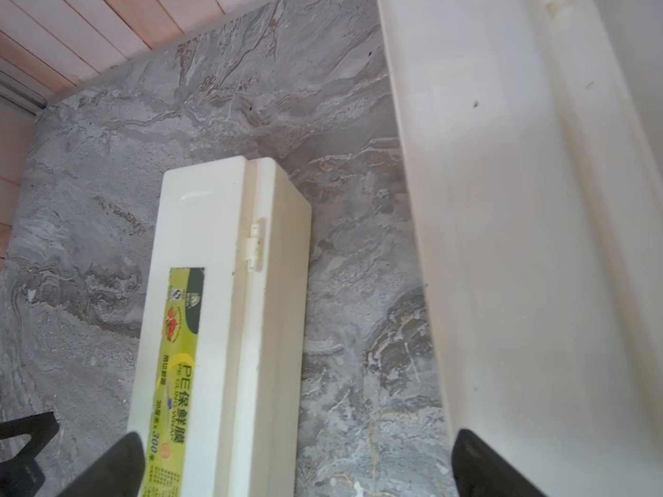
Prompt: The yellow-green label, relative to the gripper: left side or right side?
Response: left

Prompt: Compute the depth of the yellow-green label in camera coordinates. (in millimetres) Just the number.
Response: 196

